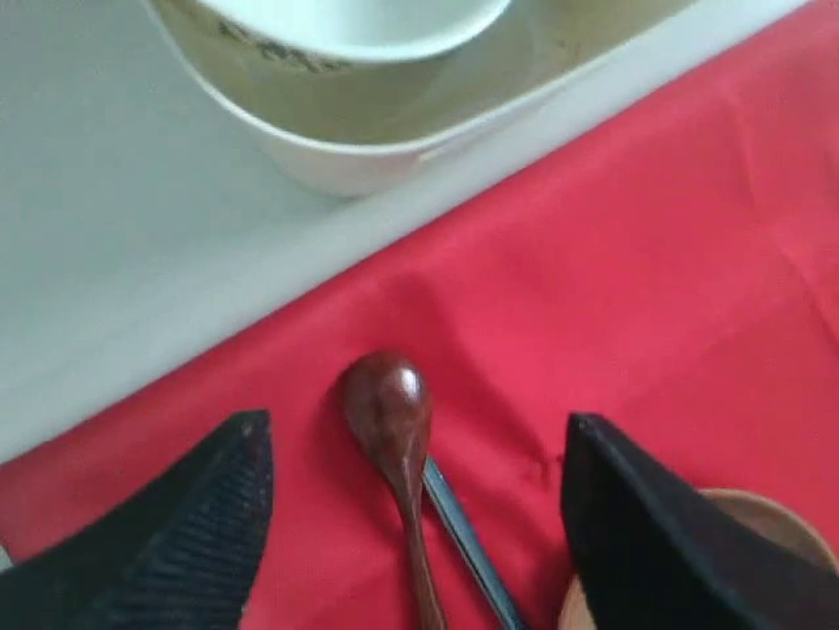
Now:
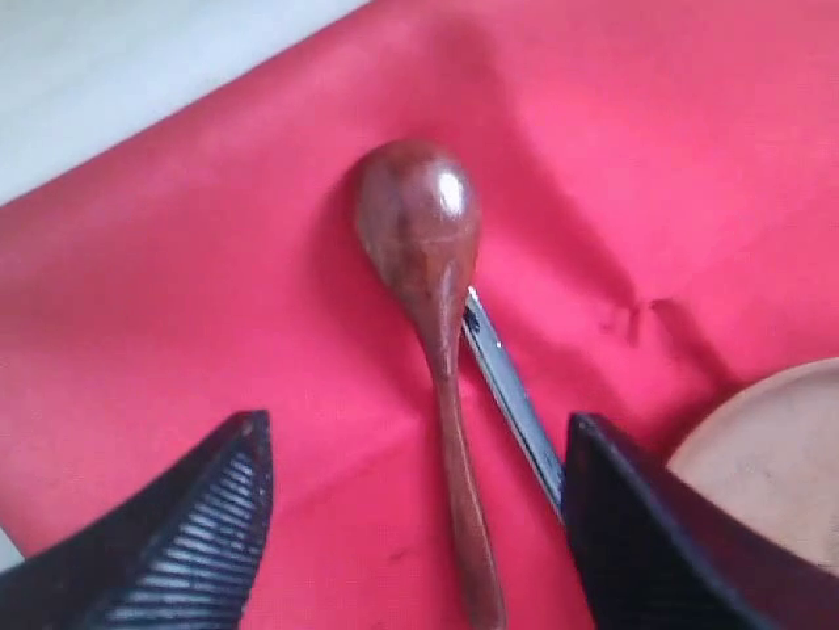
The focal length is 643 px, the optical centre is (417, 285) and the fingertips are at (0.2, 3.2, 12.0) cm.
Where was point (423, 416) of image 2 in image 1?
[396, 552]
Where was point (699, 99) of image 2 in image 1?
[576, 315]
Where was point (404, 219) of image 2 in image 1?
[379, 406]
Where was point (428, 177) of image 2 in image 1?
[395, 375]
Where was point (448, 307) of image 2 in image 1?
[412, 468]
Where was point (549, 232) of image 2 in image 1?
[481, 411]
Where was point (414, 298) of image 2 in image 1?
[388, 463]
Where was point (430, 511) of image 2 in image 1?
[404, 626]
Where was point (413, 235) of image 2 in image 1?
[385, 417]
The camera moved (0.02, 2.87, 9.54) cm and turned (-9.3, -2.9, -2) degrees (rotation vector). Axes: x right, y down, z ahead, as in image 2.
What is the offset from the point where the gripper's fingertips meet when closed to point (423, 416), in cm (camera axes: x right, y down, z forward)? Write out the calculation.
Same point in image 1: (396, 552)
Lens distortion: small, but the shift is too small to rely on once the turn is undone
Depth by eye ≈ 22.6 cm
Right of the camera = (x - centre x) * depth / focal length = (423 - 417) * 22.6 / 643 = 0.2 cm
Down from the camera = (y - centre y) * depth / focal length = (416 - 285) * 22.6 / 643 = 4.6 cm
Offset = (right, down, depth) - fingertips = (0.2, 4.6, 22.6) - (0.2, 3.2, 12.0) = (0.0, 1.4, 10.6) cm
Between the fingers? no
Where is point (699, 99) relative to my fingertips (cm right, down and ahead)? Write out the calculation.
Same point in image 1: (576, 315)
Lens distortion: small
Without the rotation = (576, 315) rotated by (9.3, 2.9, 2) degrees = (613, 216)
Parallax in y = 216 - 99 = 117 px
Pixels from centre = 216 - 285 = -69 px
Depth = (focal length * move down - pixels from centre * move ahead) / parallax = (643 * 2.87 - (-69) * 9.54) / 117 = (1845.41 - (-658.26)) / 117 = 2503.67 / 117 = 21.4 cm
Right of the camera = (x - centre x) * depth / focal length = (699 - 417) * 21.4 / 643 = 9.4 cm
Down from the camera = (y - centre y) * depth / focal length = (99 - 285) * 21.4 / 643 = -6.2 cm
Offset = (right, down, depth) - fingertips = (9.4, -6.2, 21.4) - (0.2, 3.2, 12.0) = (9.2, -9.4, 9.4) cm
Between the fingers? no
